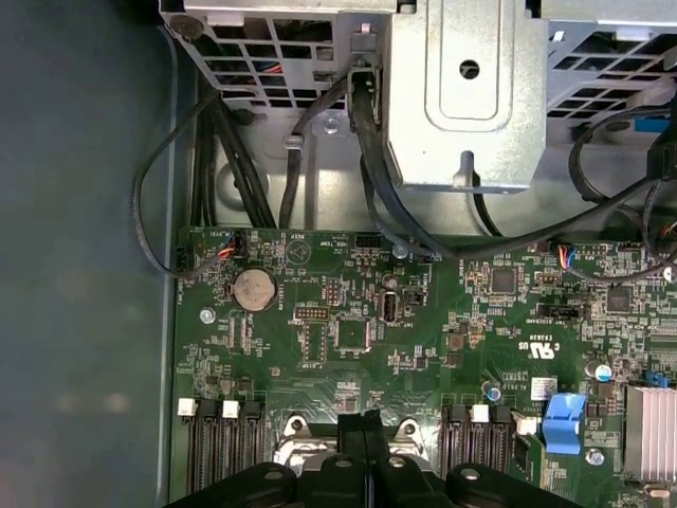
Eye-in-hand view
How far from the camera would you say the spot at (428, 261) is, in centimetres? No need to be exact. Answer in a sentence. The spot at (428, 261) has a depth from the camera of 20 centimetres.
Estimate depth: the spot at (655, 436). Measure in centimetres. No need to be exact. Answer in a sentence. The depth of the spot at (655, 436) is 20 centimetres.
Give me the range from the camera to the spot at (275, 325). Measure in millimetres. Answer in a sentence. The distance from the camera to the spot at (275, 325) is 208 millimetres.
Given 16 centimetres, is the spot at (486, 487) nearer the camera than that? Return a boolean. True
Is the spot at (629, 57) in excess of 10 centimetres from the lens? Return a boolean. True
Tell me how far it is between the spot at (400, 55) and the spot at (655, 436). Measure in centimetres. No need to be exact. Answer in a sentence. The segment joining the spot at (400, 55) and the spot at (655, 436) has a length of 21 centimetres.
